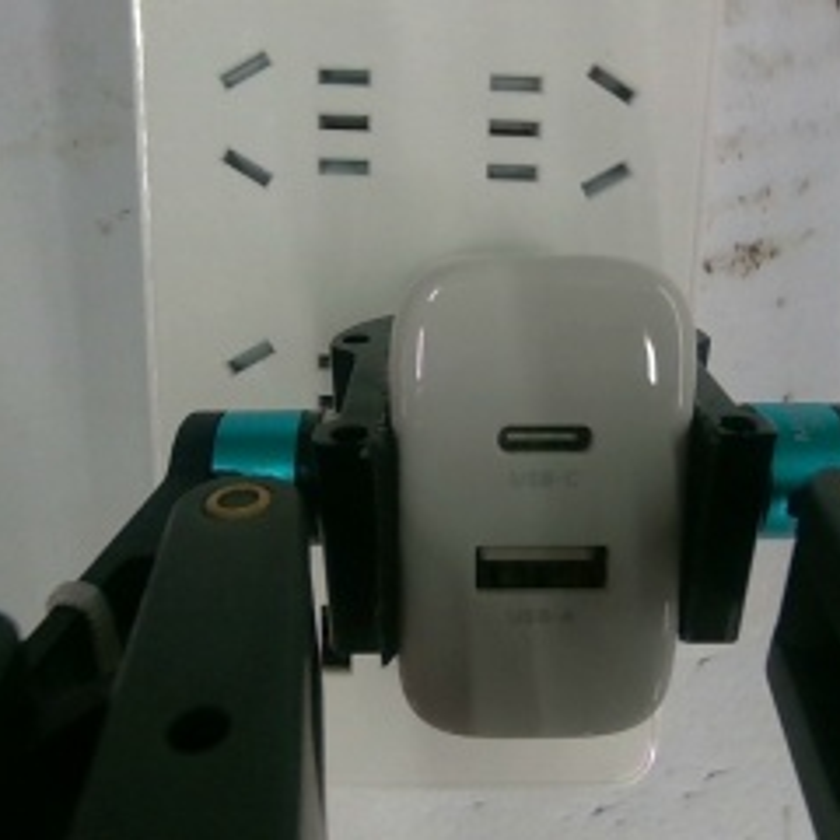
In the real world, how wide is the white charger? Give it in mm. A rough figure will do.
34 mm

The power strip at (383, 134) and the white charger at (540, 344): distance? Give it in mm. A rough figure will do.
46 mm

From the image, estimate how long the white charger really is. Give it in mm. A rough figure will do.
60 mm

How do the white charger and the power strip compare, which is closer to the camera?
the white charger

